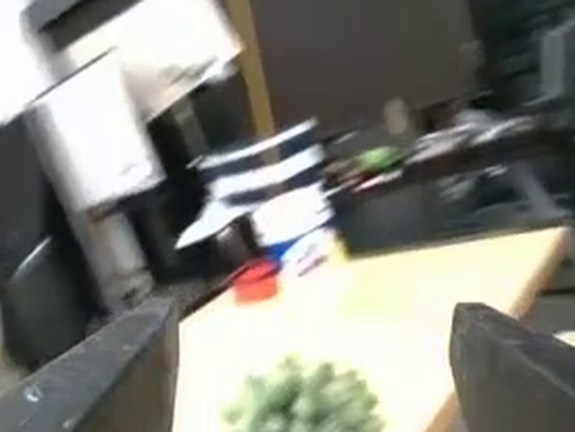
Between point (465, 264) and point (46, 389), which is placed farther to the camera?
point (465, 264)

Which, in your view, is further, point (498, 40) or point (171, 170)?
point (171, 170)

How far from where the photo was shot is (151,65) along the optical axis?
3933 millimetres

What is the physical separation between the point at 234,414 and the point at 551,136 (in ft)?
5.702

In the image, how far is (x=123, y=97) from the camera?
12.862 feet

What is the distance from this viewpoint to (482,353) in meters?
0.094

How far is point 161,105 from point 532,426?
404.4cm

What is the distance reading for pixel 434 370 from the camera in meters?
0.819

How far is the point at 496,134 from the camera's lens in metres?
2.094

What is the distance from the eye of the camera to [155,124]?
400.3cm

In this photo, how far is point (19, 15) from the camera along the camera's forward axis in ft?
13.104

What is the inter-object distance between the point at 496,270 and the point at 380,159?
4.463ft

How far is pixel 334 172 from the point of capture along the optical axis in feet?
8.278

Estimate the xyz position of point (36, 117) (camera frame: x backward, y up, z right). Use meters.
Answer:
(-4.052, 0.600, -1.540)

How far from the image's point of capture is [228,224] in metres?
2.519

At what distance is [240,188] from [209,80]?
1445mm

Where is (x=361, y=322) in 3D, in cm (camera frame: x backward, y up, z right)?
(-105.3, -16.5, 11.3)

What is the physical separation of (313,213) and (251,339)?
0.861ft

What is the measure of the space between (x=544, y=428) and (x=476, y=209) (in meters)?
3.238

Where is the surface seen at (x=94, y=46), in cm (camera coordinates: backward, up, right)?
(-398.2, 101.1, -115.9)

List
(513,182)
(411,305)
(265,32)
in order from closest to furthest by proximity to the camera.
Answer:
(411,305) < (513,182) < (265,32)

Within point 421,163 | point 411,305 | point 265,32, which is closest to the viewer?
point 411,305
